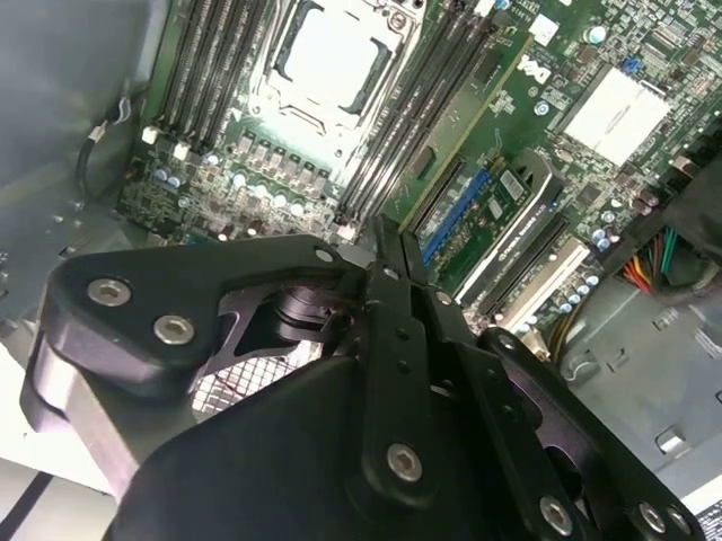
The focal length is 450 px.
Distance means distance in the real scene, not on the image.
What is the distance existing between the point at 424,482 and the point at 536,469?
2.4cm

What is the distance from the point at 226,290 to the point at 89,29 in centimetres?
17.2

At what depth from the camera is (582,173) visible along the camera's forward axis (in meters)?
0.281

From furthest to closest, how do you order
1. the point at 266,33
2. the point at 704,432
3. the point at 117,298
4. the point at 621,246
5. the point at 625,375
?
1. the point at 621,246
2. the point at 625,375
3. the point at 266,33
4. the point at 704,432
5. the point at 117,298

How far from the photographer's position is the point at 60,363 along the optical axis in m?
0.071

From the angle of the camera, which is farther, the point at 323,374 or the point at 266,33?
the point at 266,33

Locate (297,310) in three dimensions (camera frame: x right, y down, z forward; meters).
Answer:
(-0.016, 0.011, 0.115)

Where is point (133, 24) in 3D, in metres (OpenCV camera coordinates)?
(-0.116, -0.125, 0.227)

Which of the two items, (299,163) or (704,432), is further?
(299,163)

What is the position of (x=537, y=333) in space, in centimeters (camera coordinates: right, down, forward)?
(13.6, 5.0, 34.0)

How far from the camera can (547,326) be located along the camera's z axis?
0.340m

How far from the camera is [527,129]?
26.8 cm

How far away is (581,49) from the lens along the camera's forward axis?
0.803 ft

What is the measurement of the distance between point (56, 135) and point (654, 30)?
309 millimetres

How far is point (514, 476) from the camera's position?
0.071m

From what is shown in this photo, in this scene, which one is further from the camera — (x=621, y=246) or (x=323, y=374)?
(x=621, y=246)

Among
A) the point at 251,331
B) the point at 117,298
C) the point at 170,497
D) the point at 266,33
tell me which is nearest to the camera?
the point at 170,497

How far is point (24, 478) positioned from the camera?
136.6 centimetres

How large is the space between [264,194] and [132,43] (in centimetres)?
11.0

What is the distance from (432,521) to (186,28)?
10.76 inches

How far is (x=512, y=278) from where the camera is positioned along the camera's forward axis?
316mm

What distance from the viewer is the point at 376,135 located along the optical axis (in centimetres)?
27.5

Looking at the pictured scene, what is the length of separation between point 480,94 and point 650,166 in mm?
119
